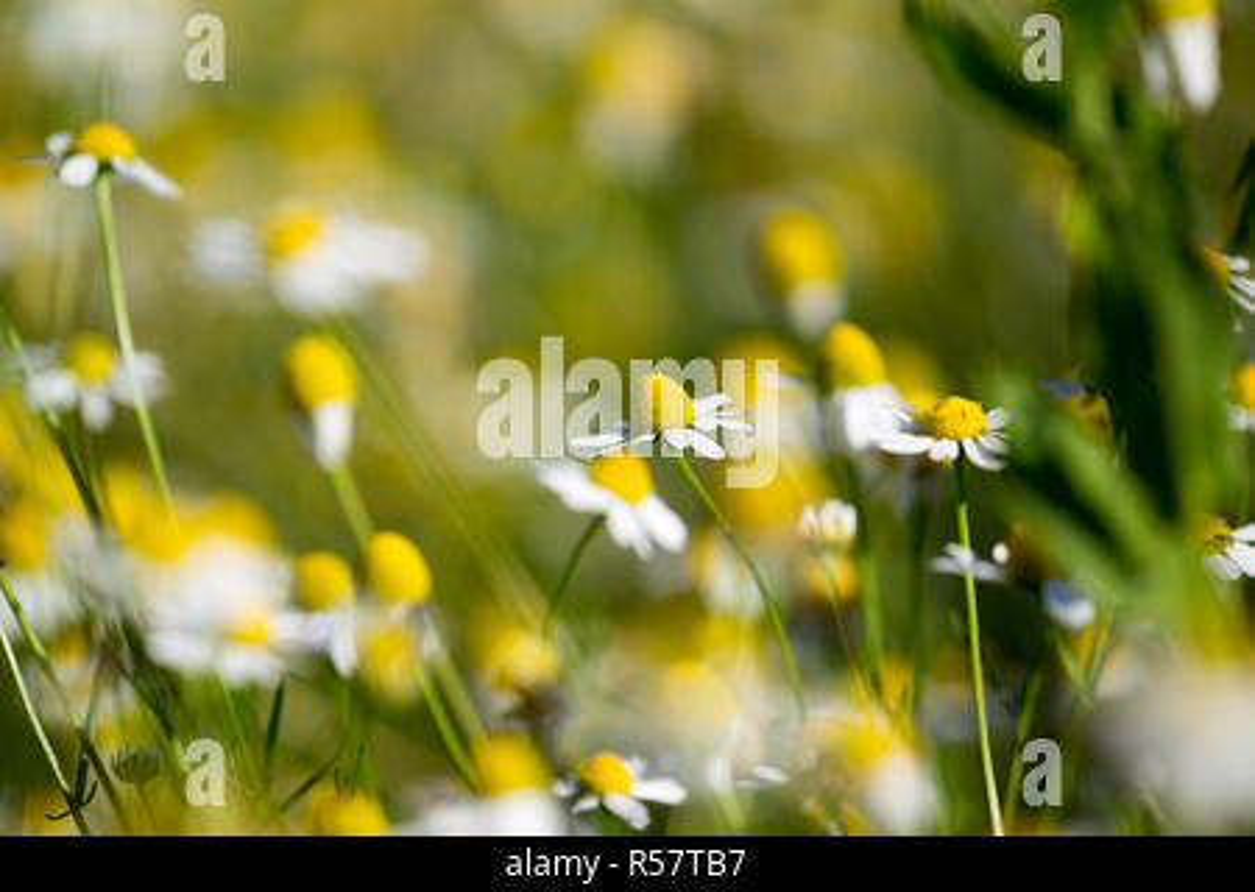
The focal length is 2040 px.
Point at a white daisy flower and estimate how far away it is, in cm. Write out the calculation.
Pixel: (310, 257)
Edges: (191, 249), (428, 263)
Apparent span = √((428 − 191)² + (263 − 249)²) = 237 px
True span ≈ 2.2 cm
Distance = focal length × true span / apparent span = 2040 × 2.2 / 237 = 18.9 cm
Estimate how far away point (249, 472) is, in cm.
21.7
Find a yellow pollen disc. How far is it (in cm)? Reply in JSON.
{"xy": [799, 252], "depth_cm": 18.8}
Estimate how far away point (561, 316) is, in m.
0.225
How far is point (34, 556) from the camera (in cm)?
17.4
